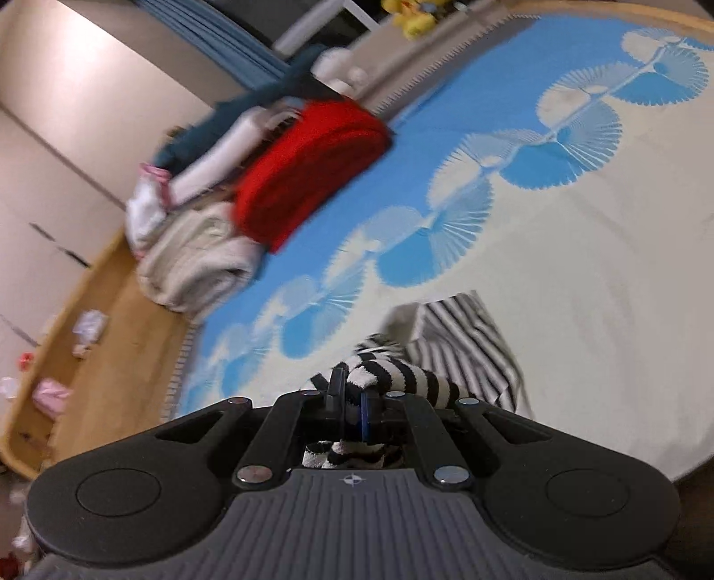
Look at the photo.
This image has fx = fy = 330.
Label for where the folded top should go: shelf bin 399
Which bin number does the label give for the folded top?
bin 399
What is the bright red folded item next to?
a pile of folded fabric items
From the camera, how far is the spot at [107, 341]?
I'd say 111.2 cm.
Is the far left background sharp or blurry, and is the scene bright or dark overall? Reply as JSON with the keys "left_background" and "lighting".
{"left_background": "blurry", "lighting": "bright"}
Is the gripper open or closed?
The gripper is closed or nearly closed.
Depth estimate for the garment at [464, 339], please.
39.0 cm.
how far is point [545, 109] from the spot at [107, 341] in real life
It comes to 163.5 cm.
